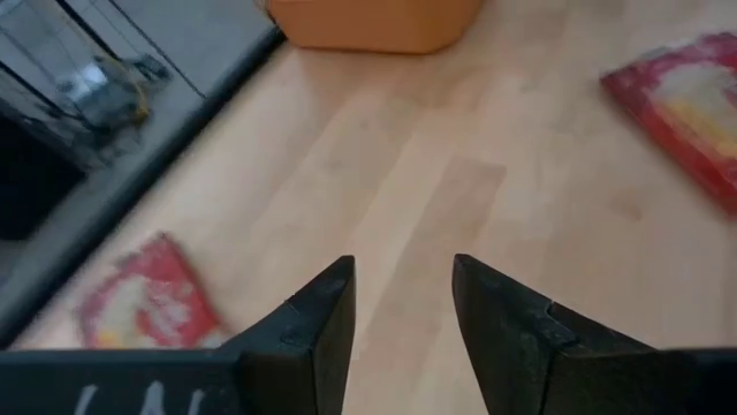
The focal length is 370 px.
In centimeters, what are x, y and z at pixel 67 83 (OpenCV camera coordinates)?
(-202.6, -84.9, 245.8)

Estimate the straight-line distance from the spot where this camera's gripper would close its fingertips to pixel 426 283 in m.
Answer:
0.156

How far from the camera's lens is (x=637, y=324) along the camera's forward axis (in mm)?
210

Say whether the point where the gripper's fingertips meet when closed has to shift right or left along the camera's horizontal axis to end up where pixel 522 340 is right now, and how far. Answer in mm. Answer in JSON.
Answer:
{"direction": "right", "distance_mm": 17}

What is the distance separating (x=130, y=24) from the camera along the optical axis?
9.435 ft

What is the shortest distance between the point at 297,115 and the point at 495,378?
37.9 cm

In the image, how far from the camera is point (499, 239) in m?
0.263

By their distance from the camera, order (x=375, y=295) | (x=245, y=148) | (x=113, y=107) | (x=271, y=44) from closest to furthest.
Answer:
1. (x=375, y=295)
2. (x=245, y=148)
3. (x=271, y=44)
4. (x=113, y=107)

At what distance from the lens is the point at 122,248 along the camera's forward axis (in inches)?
14.64

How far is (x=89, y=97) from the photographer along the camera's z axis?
239.3 cm

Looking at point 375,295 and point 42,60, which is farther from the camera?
point 42,60

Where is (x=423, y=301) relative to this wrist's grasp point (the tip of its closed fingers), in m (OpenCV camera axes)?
(0.025, 0.042, 0.143)

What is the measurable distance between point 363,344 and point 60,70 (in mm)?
3310

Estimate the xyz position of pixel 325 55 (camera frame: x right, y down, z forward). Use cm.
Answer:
(-5.8, -19.4, 46.6)

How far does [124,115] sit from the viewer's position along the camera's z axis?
7.795 feet

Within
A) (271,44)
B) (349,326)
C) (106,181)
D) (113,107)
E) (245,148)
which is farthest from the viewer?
(113,107)

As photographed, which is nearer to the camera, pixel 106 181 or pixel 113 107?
pixel 106 181

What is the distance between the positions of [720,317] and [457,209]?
16.2 centimetres

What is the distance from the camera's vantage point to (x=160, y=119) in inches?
88.52

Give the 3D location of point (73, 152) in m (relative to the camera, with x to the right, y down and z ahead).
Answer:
(-1.711, -0.335, 2.116)

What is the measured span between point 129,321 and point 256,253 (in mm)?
112

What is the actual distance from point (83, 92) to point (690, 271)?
3134 millimetres

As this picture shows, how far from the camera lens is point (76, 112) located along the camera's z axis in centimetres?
235.9

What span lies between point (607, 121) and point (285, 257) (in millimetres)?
282

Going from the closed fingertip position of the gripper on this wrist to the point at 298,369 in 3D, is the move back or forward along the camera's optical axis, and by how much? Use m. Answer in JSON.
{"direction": "back", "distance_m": 0.056}

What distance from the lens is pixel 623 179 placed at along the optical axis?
0.263m

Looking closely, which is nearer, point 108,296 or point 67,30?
point 108,296
